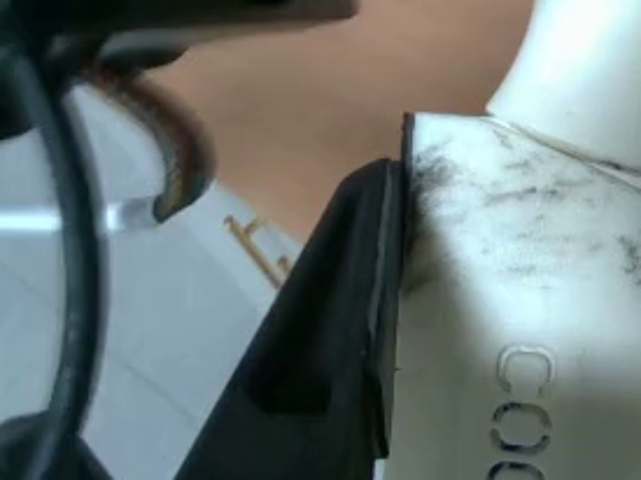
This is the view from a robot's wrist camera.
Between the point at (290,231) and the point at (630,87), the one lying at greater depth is the point at (290,231).
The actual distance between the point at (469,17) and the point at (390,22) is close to 81 mm.
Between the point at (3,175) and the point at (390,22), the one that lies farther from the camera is the point at (3,175).
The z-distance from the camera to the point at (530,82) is 131 mm.
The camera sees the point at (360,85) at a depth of 674 mm.
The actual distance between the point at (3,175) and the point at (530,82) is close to 965 mm.
